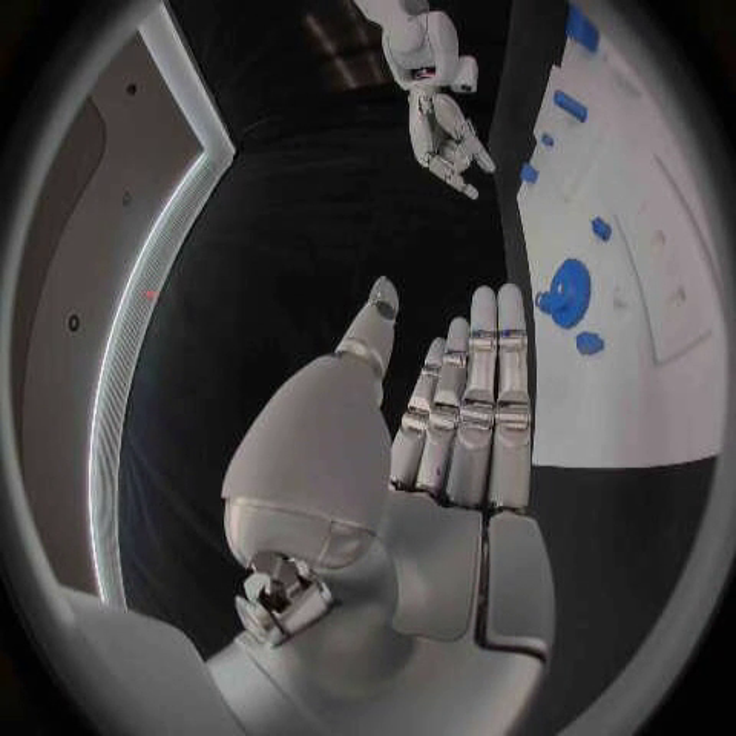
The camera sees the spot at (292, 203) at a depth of 35.1 in.
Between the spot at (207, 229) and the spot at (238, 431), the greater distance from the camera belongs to the spot at (207, 229).
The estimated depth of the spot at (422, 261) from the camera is 29.6 in.
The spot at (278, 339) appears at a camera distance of 27.8 in.
